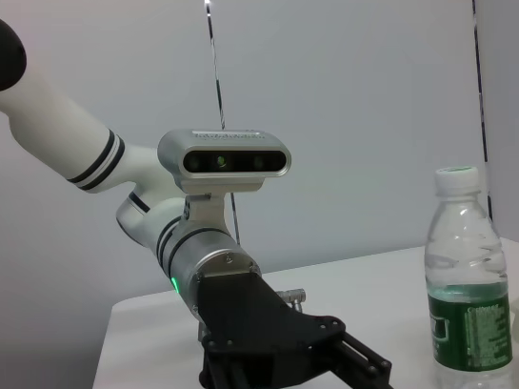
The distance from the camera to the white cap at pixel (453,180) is 426 millimetres.
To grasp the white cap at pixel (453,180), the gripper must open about 21 millimetres.
